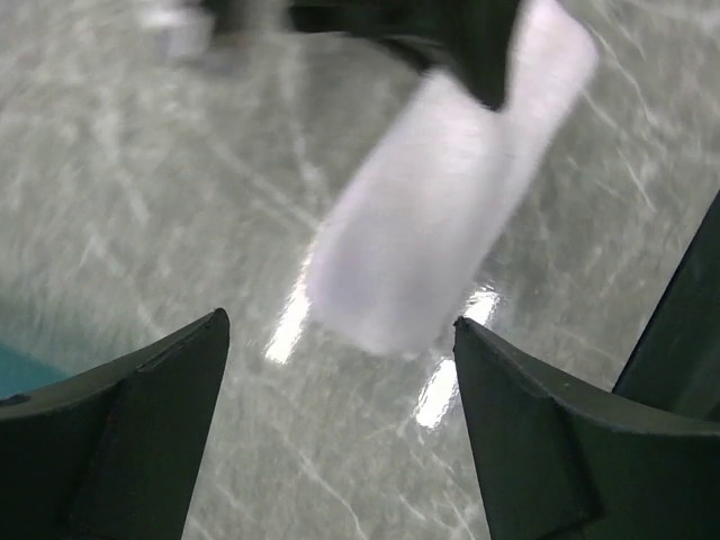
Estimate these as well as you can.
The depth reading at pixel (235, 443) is 343 mm.
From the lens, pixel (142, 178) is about 330 mm away.
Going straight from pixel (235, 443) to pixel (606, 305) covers 296 mm.
